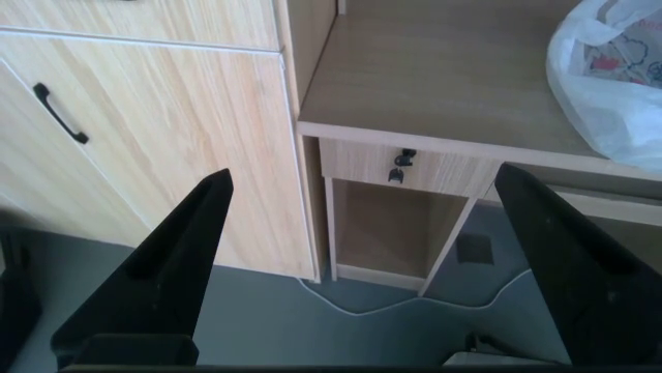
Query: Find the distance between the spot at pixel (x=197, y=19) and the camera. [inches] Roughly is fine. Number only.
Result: 14
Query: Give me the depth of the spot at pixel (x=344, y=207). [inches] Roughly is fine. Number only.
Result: 34
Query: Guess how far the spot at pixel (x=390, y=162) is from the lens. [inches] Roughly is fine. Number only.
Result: 19
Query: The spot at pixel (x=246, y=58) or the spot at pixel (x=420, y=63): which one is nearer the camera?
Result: spot at pixel (x=246, y=58)
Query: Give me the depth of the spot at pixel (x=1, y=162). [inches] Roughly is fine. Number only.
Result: 29
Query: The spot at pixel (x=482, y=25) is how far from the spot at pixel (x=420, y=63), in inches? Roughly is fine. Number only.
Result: 7
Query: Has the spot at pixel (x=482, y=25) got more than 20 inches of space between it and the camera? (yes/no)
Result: yes
